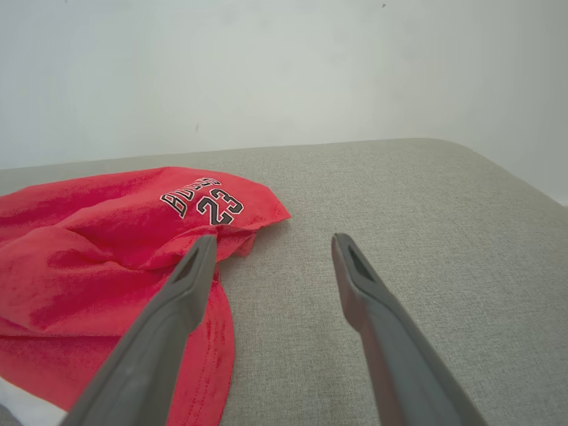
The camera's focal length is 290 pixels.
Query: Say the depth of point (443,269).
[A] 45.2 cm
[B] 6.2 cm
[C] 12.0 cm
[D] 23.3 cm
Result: D
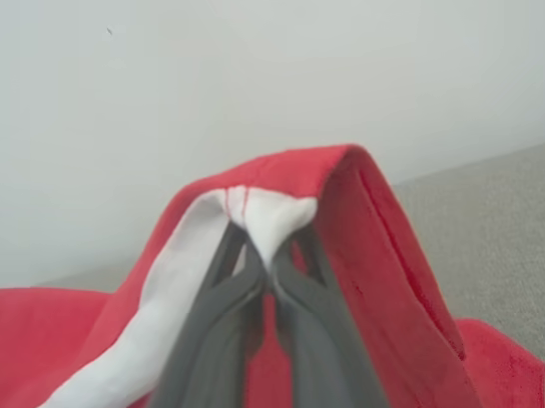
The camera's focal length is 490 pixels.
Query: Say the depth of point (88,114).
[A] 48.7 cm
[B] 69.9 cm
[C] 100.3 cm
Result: B
